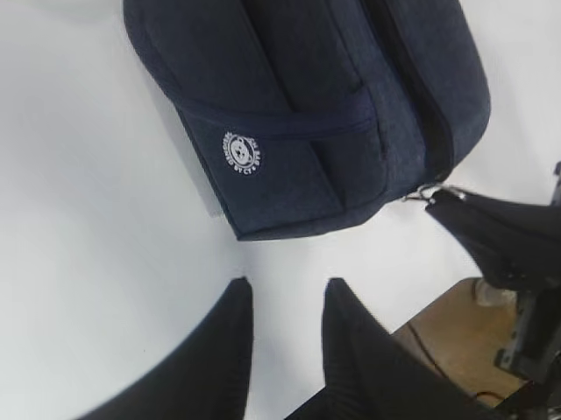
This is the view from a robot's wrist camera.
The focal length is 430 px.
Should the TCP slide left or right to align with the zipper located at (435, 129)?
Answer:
right
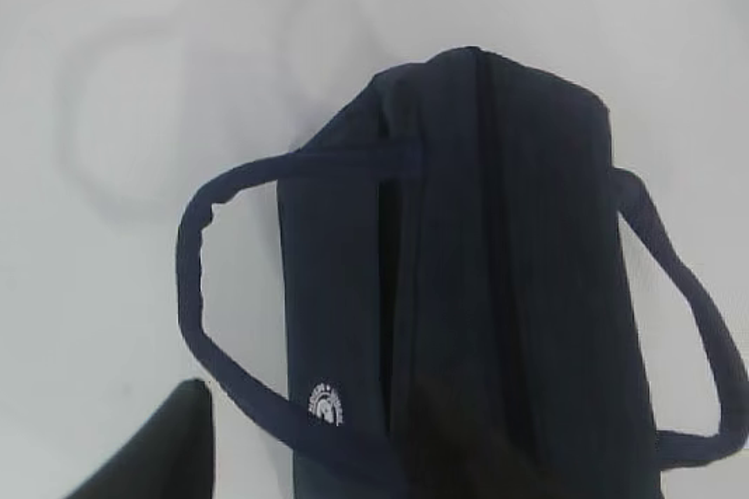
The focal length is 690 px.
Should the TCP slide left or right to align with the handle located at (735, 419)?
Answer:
right
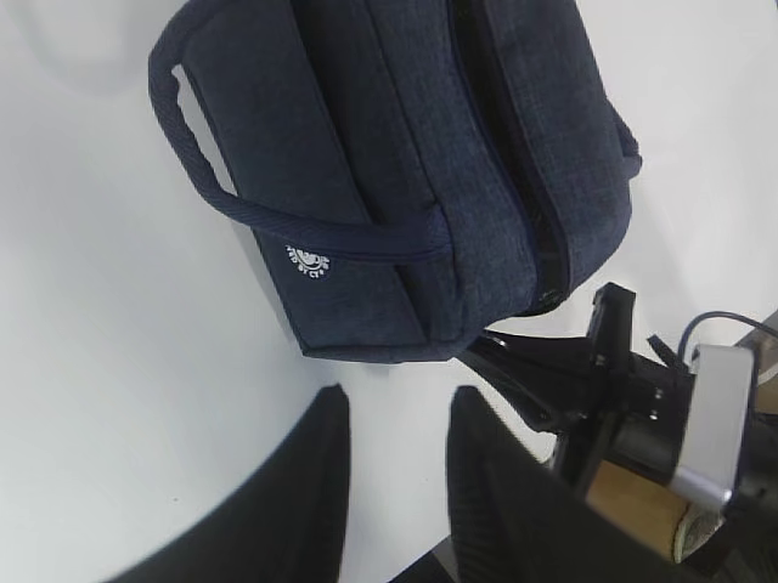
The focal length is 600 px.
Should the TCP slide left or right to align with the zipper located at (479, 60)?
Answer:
right
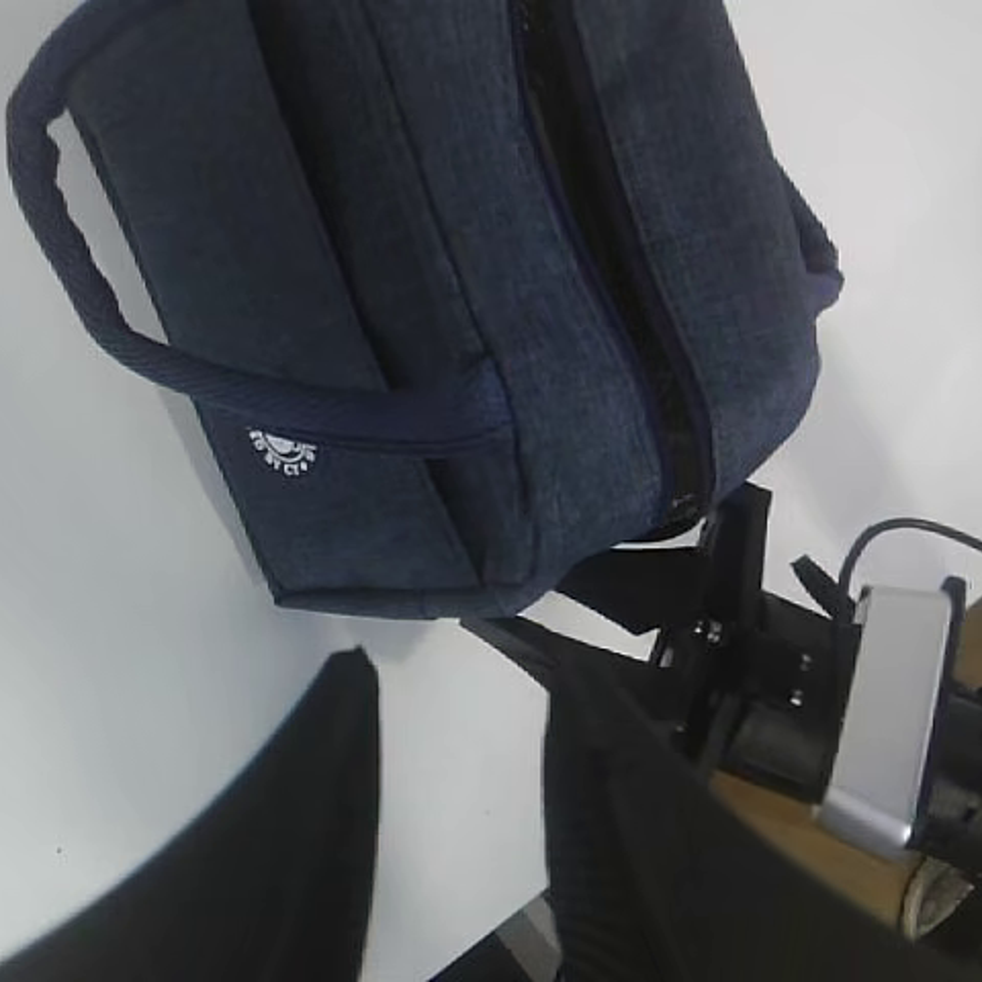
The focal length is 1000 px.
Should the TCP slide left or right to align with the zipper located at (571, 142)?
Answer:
right
